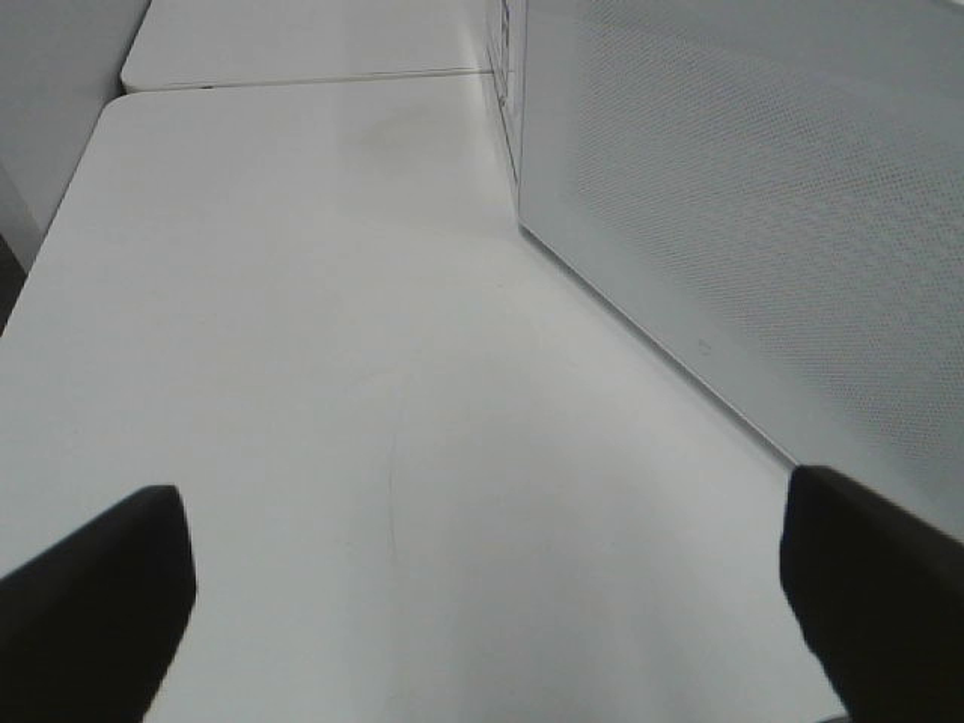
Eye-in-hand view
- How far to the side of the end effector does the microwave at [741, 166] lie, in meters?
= right 0.129
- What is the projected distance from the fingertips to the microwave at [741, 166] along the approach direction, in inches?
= 10.1
